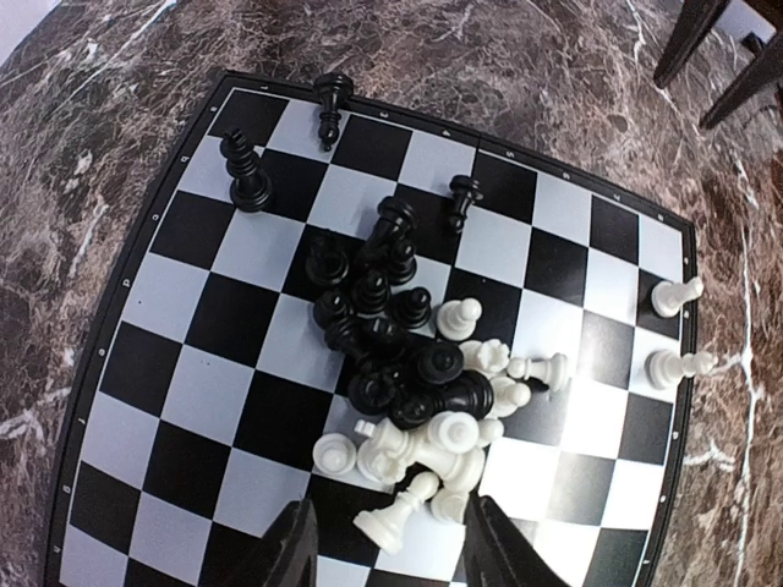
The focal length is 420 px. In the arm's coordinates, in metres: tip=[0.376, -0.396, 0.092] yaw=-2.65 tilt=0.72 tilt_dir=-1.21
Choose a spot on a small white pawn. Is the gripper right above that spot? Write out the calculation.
Small white pawn: pixel (382, 525)
Spot straight below the gripper: (373, 484)
Gap right in the picture ≈ 0.002 m
Gap up in the picture ≈ -0.013 m
Picture right, in the arm's axes = (cos(yaw), sin(yaw)) = (cos(-2.65), sin(-2.65)) = (-0.882, -0.472)
Picture up, in the arm's axes = (-sin(yaw), cos(yaw)) = (0.472, -0.882)
Move = gap right * picture right + gap up * picture up = 0.002 * (-0.882, -0.472) + (-0.013) * (0.472, -0.882) = (-0.008, 0.011) m
New position = tip + move = (0.376, -0.396) + (-0.008, 0.011) = (0.368, -0.385) m
Length of the move = sqrt((-0.008)^2 + 0.011^2) = 0.014 m
Lined up (within 0.02 m)? 0.014 < 0.02, so yes
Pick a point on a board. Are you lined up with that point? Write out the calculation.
Board: pixel (211, 384)
Spot straight below the gripper: (373, 484)
Gap right in the picture ≈ -0.062 m
Gap up in the picture ≈ 0.038 m
Picture right, in the arm's axes = (cos(yaw), sin(yaw)) = (cos(-2.65), sin(-2.65)) = (-0.882, -0.472)
Picture up, in the arm's axes = (-sin(yaw), cos(yaw)) = (0.472, -0.882)
Move = gap right * picture right + gap up * picture up = -0.062 * (-0.882, -0.472) + 0.038 * (0.472, -0.882) = (0.073, -0.004) m
New position = tip + move = (0.376, -0.396) + (0.073, -0.004) = (0.449, -0.400) m
Length of the move = sqrt(0.073^2 + (-0.004)^2) = 0.073 m
Lined up (within 0.02 m)? 0.073 >= 0.02, so no
